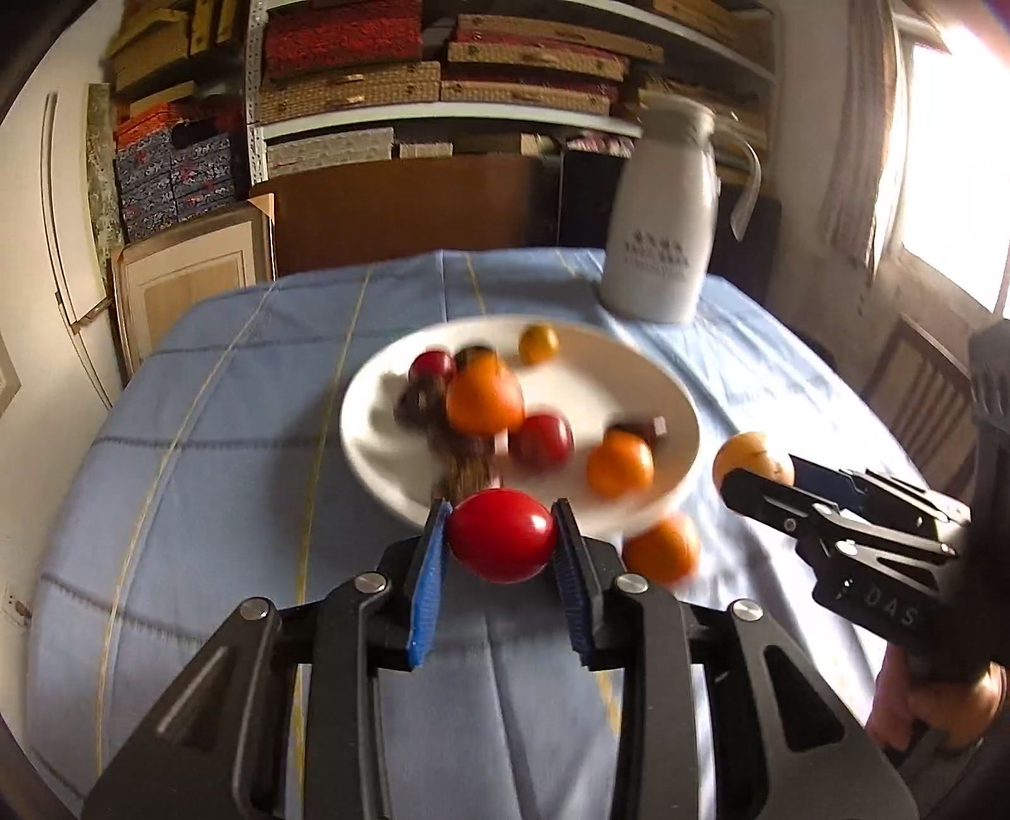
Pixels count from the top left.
Edge to edge, the red tomato located at (x=499, y=533) spans 30 mm.
From where the picture was taken, the red tomato located at (x=499, y=533) is about 101 mm away.
From the lens, the white plate is about 338 mm away.
